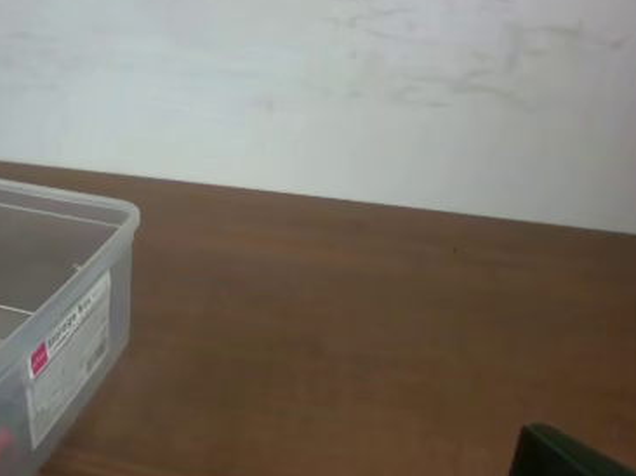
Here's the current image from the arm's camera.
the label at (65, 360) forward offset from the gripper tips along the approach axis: 16.5 centimetres.
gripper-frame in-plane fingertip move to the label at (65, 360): Left by 9.1 centimetres, down by 10.2 centimetres.
